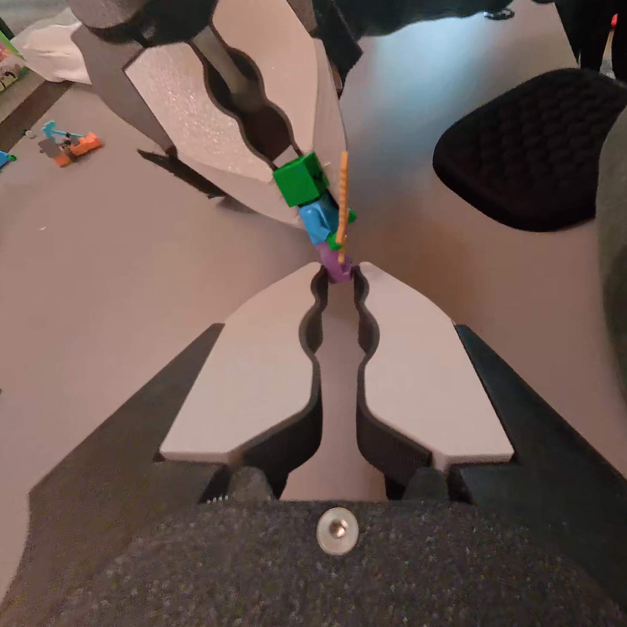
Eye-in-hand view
how much further back is the surface at 442,132 compared to the surface at 360,603
(in metres)
Depth difference is 0.243 m.

Depth to the surface at 346,163, please. (in metres)
I'd say 0.108 m.

the depth at the surface at 274,192? (in metres)
It's about 0.117 m away.

